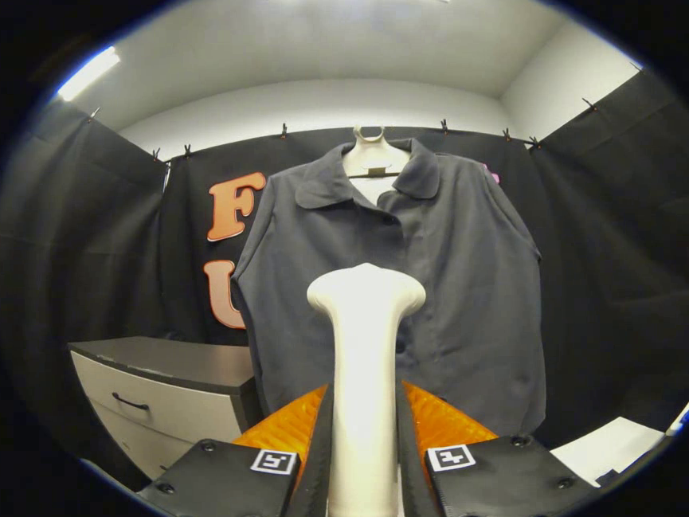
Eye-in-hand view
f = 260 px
### Give me the depth of point <400, 186>. (in mm)
385 mm

### Can you tell how far the garment steamer at <364, 377> is from the camera in mm?
112 mm

### How far is point <469, 405> from where the picture was taken in mm?
271 mm

### Compare the depth of point <201, 331> and point <170, 354>. Which is farther?
Point <201, 331>

### Say the depth of point <502, 107>. (in mm)
1846 mm

